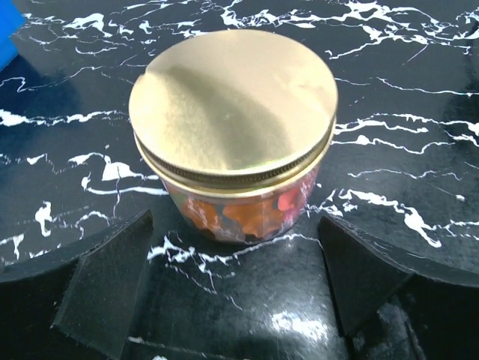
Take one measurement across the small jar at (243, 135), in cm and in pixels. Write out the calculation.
True span ≈ 7.7 cm
Endpoints: (131, 93), (319, 164)
Apparent span = √((319 − 131)² + (164 − 93)²) = 201 px
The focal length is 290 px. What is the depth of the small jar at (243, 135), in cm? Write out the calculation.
Depth = focal length × true span ÷ apparent span = 290 × 7.7 ÷ 201 = 11.1 cm
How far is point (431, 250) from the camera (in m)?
0.142
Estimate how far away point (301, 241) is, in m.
0.151
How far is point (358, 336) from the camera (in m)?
0.108
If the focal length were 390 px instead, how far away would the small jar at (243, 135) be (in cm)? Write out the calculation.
Depth = focal length × true span ÷ apparent span = 390 × 7.7 ÷ 201 = 14.9 cm
